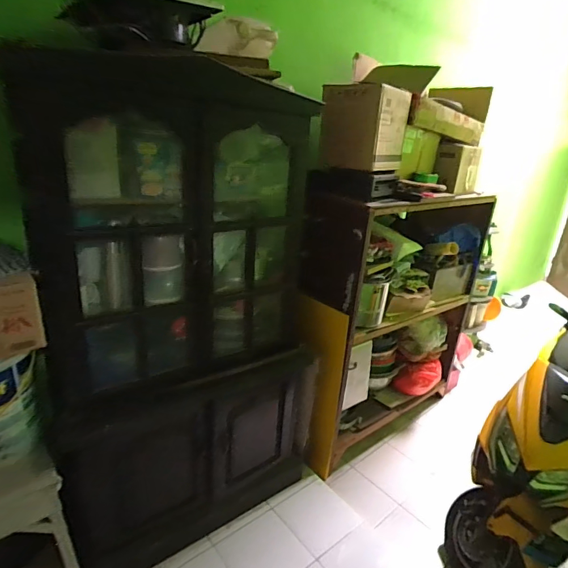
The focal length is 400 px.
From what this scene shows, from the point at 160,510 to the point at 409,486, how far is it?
1311 mm

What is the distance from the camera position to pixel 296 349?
1.87 metres

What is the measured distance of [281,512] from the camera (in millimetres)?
1859

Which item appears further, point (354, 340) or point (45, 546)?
point (354, 340)

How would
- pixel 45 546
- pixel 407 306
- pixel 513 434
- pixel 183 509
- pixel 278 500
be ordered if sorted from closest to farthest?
pixel 45 546, pixel 513 434, pixel 183 509, pixel 278 500, pixel 407 306

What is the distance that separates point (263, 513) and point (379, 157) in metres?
1.68

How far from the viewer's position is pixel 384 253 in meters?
1.91

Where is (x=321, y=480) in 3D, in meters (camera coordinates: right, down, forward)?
(0.199, 1.033, 2.076)

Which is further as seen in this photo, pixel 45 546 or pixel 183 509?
pixel 183 509

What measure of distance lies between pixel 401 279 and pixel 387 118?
2.670ft

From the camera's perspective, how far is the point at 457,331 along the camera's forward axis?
268.0cm

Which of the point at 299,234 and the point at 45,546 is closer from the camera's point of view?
the point at 45,546

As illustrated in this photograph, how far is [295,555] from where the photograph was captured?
163.9cm

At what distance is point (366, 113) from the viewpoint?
157.0 centimetres

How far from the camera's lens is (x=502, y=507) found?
4.994ft

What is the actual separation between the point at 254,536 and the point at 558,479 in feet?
4.09

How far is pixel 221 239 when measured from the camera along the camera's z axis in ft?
4.85

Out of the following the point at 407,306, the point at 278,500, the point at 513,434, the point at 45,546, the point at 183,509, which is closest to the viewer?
the point at 45,546

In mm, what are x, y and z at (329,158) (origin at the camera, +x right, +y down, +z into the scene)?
(190, -528, 1687)

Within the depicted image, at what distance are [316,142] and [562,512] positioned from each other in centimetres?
172.6

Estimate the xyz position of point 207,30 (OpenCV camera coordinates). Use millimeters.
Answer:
(-242, -804, 1294)

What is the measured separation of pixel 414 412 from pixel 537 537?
1109 millimetres

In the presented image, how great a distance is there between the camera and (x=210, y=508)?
5.754 ft
